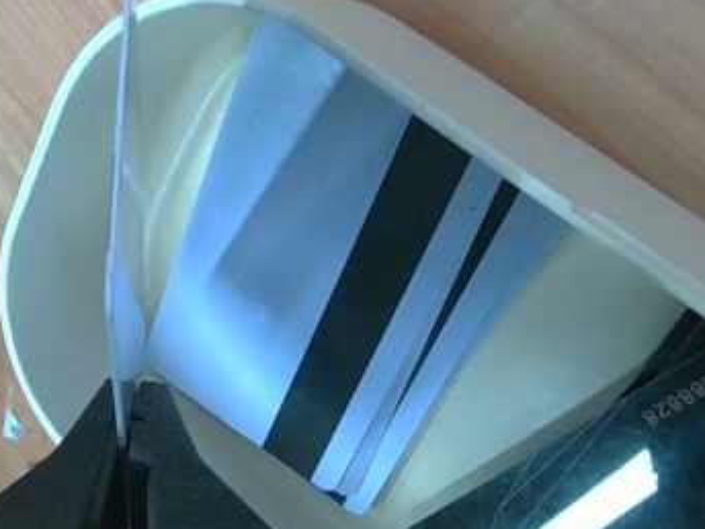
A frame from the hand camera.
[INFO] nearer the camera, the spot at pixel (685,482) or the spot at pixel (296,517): spot at pixel (685,482)
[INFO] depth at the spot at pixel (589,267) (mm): 164
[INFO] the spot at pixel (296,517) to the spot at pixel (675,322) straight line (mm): 84
